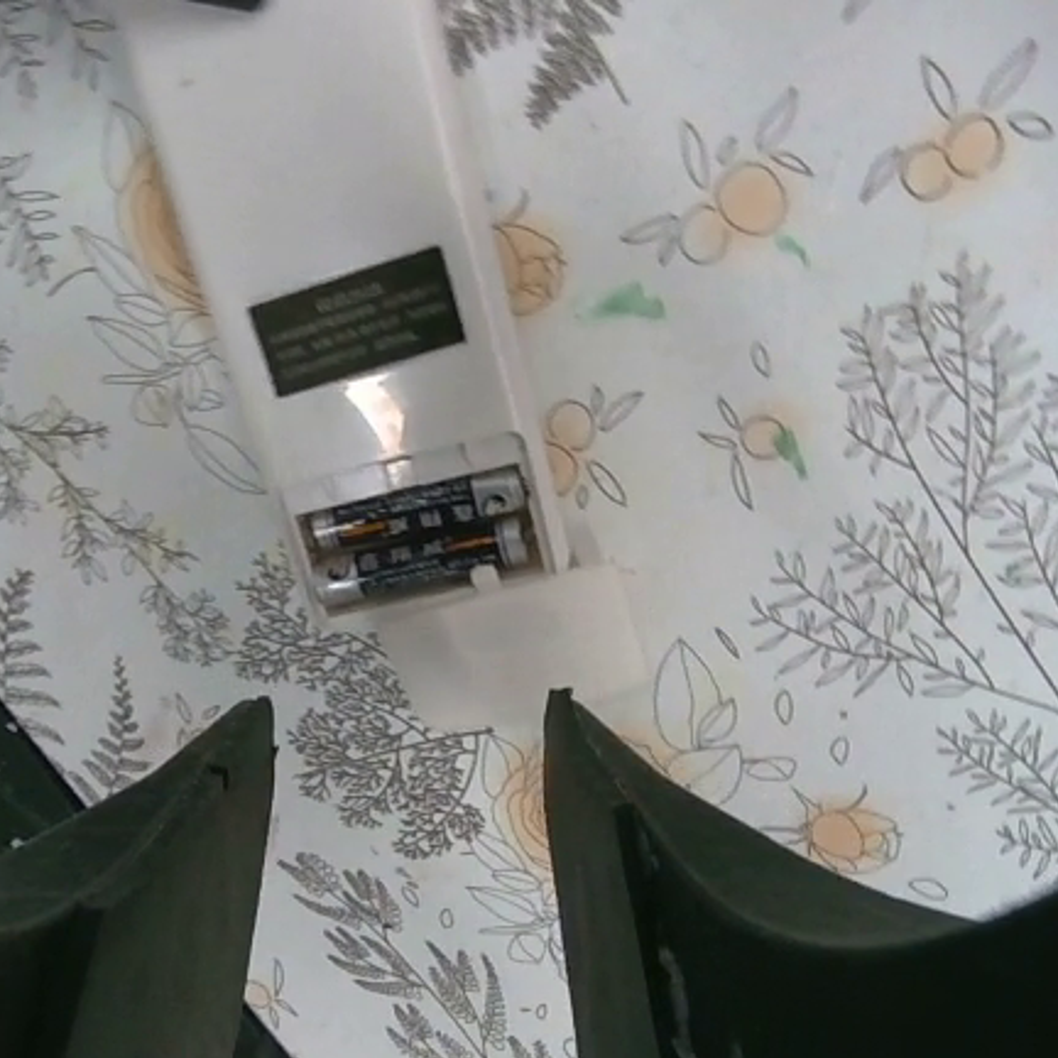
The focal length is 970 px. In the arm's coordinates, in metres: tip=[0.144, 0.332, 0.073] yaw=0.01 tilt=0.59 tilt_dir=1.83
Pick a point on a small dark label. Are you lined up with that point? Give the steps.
Small dark label: at (393, 312)
Going straight down, the gripper lands at: (455, 610)
Offset right in the image ~ -0.009 m
Offset up in the image ~ 0.060 m
Image right, in the arm's axes = (cos(yaw), sin(yaw)) = (cos(0.01), sin(0.01)) = (1.000, 0.010)
Image up, in the arm's axes = (-sin(yaw), cos(yaw)) = (-0.010, 1.000)
Move = offset right * image right + offset up * image up = -0.009 * (1.000, 0.010) + 0.060 * (-0.010, 1.000) = (-0.010, 0.060) m
Goal = tip + move = (0.144, 0.332) + (-0.010, 0.060) = (0.134, 0.392) m
Distance to move = sqrt((-0.010)**2 + 0.060**2) = 0.061 m
Lined up (within 0.02 m)? 0.061 >= 0.02, so no
